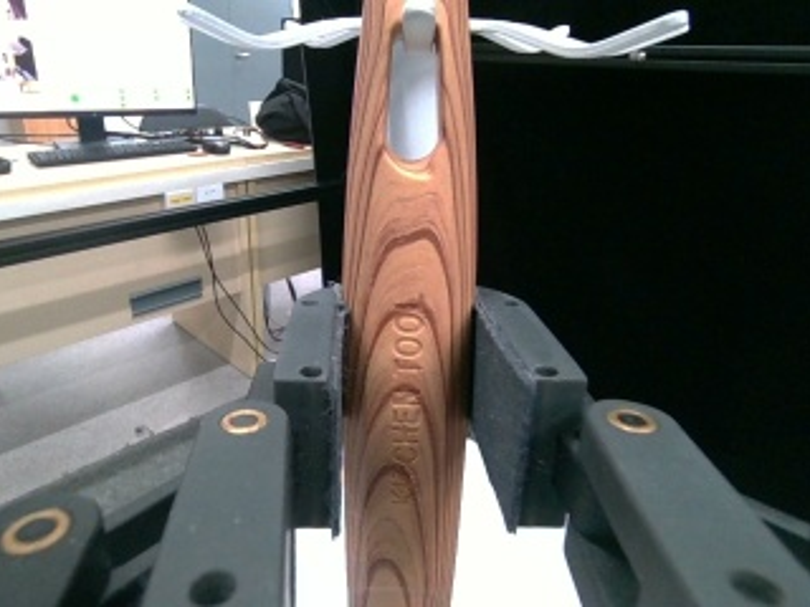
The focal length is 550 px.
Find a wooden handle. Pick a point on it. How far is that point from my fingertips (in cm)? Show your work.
Where the fingertips would meet: at (396, 340), depth ≈ 11.4 cm
Wooden handle: at (411, 198), depth ≈ 9.5 cm
Forward = object depth - fingertip depth = 9.5 - 11.4 = -1.9 cm
Right of the fingertips ≈ 0.1 cm
Down from the fingertips ≈ -2.6 cm
Straight-line distance = √(forward² + right² + down²) = √((-1.9)² + 0.1² + (-2.6)²) = 3.2 cm
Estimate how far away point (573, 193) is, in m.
1.030
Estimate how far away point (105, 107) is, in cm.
160.1
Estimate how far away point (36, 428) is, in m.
1.591
